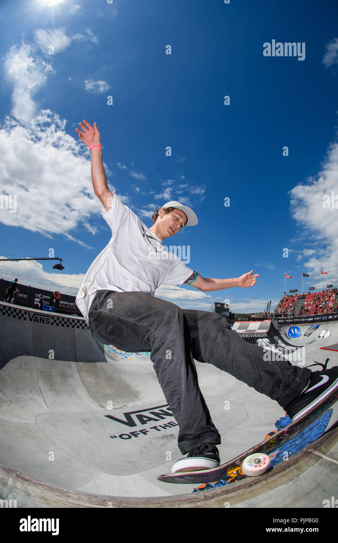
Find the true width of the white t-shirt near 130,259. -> 1.6 feet
